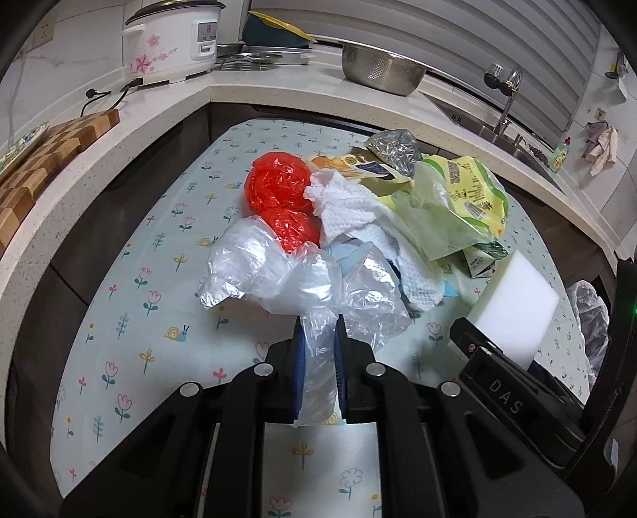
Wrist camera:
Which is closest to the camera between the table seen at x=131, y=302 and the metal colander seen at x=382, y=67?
The table.

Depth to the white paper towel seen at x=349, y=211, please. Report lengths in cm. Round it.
18 centimetres.

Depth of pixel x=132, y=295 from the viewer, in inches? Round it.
7 inches.

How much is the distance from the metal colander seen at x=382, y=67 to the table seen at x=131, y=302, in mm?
679 millimetres.

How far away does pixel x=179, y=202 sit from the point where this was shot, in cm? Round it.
26 centimetres.

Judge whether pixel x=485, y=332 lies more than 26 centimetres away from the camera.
No.

